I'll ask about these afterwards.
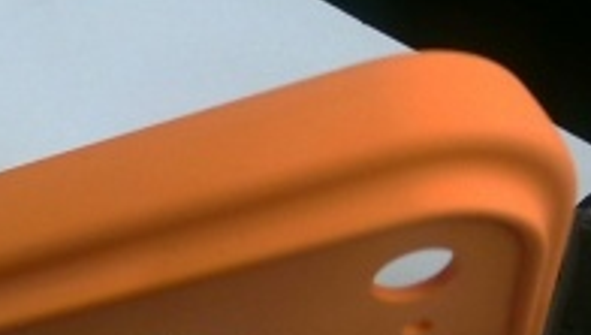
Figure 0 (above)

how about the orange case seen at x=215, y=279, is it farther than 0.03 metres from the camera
yes
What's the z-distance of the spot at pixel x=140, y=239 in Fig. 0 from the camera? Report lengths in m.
0.058
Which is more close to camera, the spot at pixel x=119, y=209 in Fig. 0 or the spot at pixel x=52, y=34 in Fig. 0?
spot at pixel x=119, y=209 in Fig. 0
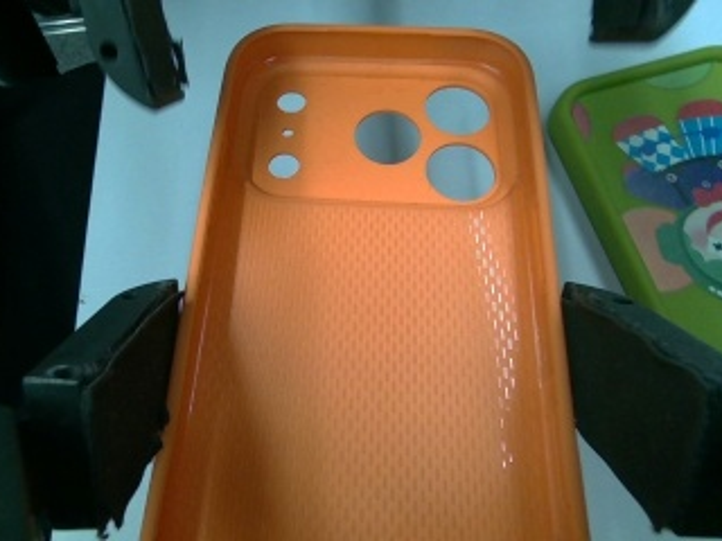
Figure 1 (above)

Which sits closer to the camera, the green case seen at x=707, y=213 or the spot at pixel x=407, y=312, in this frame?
spot at pixel x=407, y=312
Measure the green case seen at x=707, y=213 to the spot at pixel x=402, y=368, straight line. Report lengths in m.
0.143
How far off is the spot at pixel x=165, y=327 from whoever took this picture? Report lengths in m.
0.078
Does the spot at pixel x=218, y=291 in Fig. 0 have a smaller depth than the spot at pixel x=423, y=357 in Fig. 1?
yes
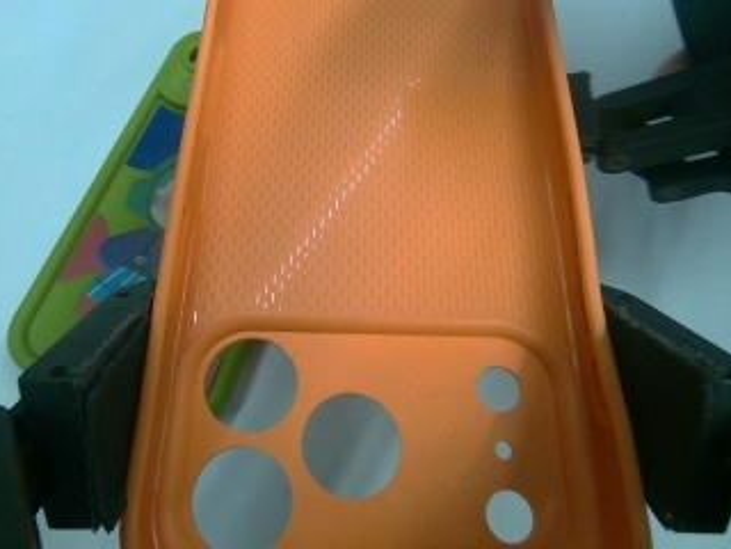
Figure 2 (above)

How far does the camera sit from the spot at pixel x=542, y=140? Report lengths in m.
0.100
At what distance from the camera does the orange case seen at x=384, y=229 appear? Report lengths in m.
0.090
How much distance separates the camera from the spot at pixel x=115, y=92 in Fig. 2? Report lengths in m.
0.202
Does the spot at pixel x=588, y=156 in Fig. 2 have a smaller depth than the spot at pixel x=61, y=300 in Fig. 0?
no
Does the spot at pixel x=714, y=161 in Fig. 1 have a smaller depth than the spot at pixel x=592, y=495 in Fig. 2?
no
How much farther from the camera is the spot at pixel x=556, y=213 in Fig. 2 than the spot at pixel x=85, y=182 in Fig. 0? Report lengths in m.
0.035
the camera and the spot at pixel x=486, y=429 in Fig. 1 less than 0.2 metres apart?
yes
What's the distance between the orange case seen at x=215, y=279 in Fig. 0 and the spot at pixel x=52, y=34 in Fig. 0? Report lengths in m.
0.306
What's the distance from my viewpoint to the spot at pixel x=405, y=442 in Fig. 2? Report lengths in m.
0.077
